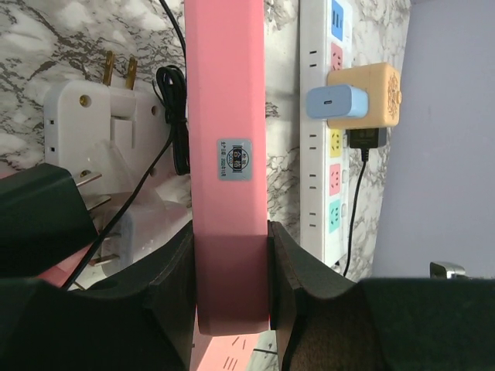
What would the camera-frame (x right, y down, z forward) coordinates of the black adapter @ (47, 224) be, in m, if you shifted the origin to the gripper's fingertips?
(-0.070, -0.005, -0.035)
Along the camera's axes (x right, y down, z forward), how many m is the pink power strip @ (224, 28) from the gripper's fingertips in x, in y, and in z? Make each value positive if it lies on that axis's positive side of the fingertips.
(-0.003, -0.079, -0.037)
